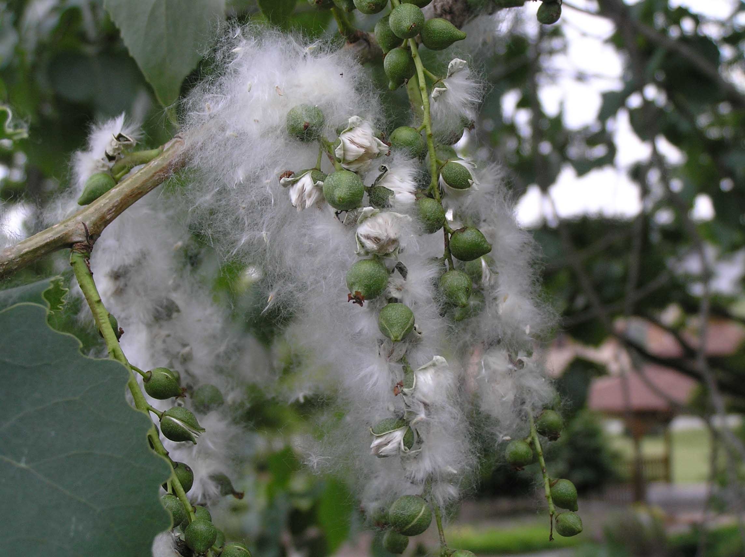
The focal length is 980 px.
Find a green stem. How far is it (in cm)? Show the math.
Pixel: (119, 354)
Opposite edges: (72, 249), (190, 519)
Apparent size = sqrt((190 - 72)^2 + (519 - 249)^2) = 295 px
Real size: about 6.5 cm
Distance = focal length * real size / apparent size = 980 * 6.5 / 295 = 21.6 cm
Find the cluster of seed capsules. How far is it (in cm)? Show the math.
Pixel: (555, 485)
Opposite edges: (531, 427), (573, 535)
Apparent size = sqrt((573 - 531)^2 + (535 - 427)^2) = 116 px
Real size: about 2.7 cm
Distance = focal length * real size / apparent size = 980 * 2.7 / 116 = 22.8 cm
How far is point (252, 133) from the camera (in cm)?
24.0
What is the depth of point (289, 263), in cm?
24.1
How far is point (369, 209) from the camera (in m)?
0.208
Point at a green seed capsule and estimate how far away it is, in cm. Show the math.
Pixel: (366, 280)
Opposite edges: (350, 301), (381, 261)
Apparent size = sqrt((381 - 350)^2 + (301 - 261)^2) = 51 px
Real size: about 1.1 cm
Distance = focal length * real size / apparent size = 980 * 1.1 / 51 = 21.1 cm
